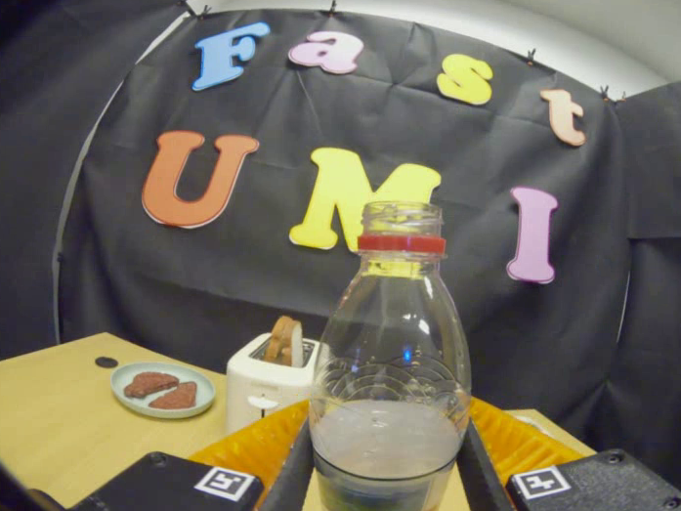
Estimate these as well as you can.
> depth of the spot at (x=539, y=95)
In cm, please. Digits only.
82.7
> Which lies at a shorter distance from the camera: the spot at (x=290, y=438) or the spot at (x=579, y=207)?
spot at (x=290, y=438)
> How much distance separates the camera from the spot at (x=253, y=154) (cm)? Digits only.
80.4
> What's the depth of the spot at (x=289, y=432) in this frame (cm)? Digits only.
10.4
